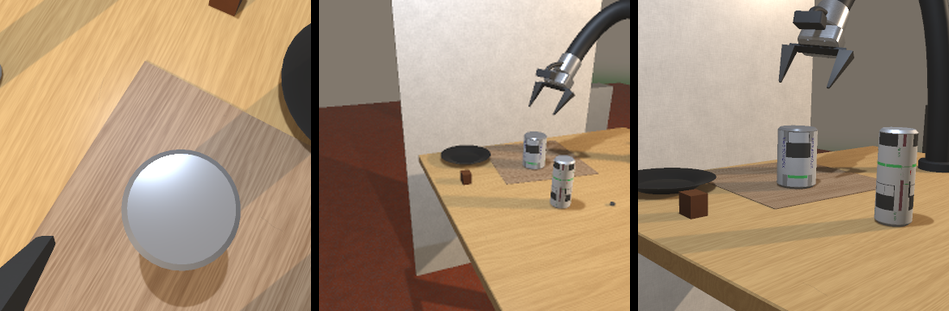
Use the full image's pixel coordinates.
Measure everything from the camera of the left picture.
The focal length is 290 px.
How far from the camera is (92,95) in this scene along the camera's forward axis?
12.41 inches

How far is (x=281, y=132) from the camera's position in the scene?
29.9 centimetres

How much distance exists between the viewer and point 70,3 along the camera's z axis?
342 mm

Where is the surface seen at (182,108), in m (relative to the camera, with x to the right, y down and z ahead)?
(0.028, -0.050, 0.308)

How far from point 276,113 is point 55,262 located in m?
0.266

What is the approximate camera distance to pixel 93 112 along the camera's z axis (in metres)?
0.311

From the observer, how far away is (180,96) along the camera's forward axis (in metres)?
0.311

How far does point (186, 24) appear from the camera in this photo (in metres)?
0.333

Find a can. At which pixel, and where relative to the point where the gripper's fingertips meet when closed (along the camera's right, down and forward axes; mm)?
(181, 210), offset (4, 5, 78)

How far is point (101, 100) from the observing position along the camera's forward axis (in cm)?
31.4

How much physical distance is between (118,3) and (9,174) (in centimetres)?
22.3

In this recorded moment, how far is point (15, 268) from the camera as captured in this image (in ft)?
0.287

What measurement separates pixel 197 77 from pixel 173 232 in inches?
7.83

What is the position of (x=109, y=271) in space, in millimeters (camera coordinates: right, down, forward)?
(-41, 107, 273)

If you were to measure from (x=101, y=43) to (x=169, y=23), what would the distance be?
81 mm
